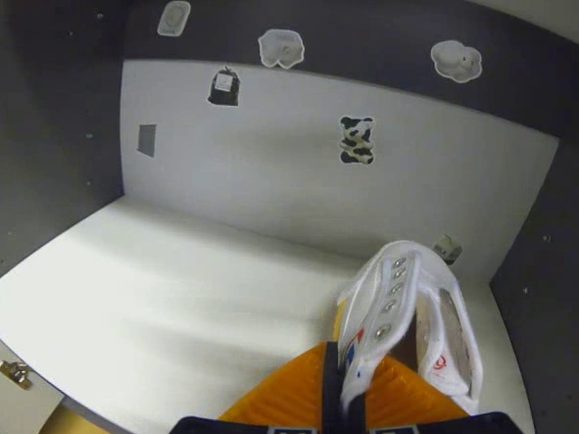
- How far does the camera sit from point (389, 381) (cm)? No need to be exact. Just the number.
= 10
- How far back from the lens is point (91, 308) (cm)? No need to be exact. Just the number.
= 22
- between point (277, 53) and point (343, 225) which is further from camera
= point (343, 225)
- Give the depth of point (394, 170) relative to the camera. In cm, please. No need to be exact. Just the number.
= 29
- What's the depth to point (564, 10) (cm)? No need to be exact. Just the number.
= 15
